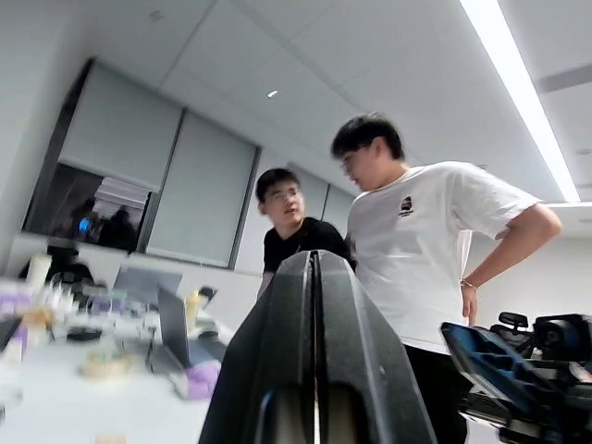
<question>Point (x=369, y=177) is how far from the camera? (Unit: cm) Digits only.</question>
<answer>102.7</answer>
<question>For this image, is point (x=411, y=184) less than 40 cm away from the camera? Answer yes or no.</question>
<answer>No.</answer>
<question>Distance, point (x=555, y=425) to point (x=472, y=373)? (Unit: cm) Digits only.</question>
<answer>5.4</answer>
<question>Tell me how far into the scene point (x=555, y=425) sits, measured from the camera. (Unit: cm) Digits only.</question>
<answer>16.9</answer>
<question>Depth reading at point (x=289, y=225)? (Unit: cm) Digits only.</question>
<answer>110.2</answer>
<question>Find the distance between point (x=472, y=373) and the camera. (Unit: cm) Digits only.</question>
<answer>18.7</answer>
